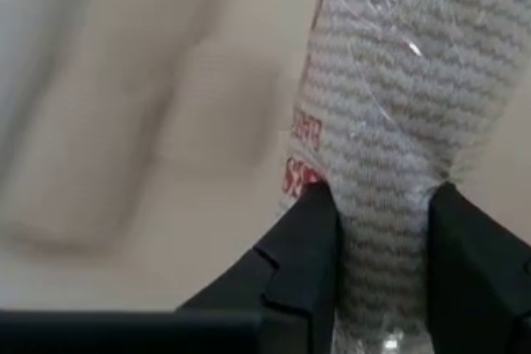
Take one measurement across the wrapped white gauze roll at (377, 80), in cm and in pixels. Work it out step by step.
Actual size ≈ 3.8 cm
Edges: (307, 59), (495, 117)
Size in the image = √((495 − 307)² + (117 − 59)²) = 197 px
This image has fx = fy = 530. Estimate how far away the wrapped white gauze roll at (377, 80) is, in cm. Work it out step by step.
Distance from the camera = focal length × actual size ÷ size in the image = 530 × 3.8 ÷ 197 = 10.2 cm
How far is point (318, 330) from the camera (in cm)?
7.0
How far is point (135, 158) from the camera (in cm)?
24.2
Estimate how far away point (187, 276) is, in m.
0.26
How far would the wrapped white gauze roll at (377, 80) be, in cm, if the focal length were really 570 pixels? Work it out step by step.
Distance from the camera = focal length × actual size ÷ size in the image = 570 × 3.8 ÷ 197 = 11.0 cm
